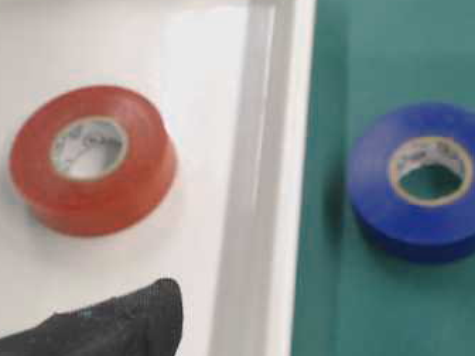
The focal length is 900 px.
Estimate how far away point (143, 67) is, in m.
0.468
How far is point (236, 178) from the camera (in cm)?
43.0
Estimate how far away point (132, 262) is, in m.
0.413
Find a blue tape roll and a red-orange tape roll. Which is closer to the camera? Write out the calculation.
Blue tape roll: pixel (423, 230), depth ≈ 38.7 cm
Red-orange tape roll: pixel (94, 158), depth ≈ 43.5 cm
Compare the depths: 38.7 < 43.5
Closer to the camera: blue tape roll
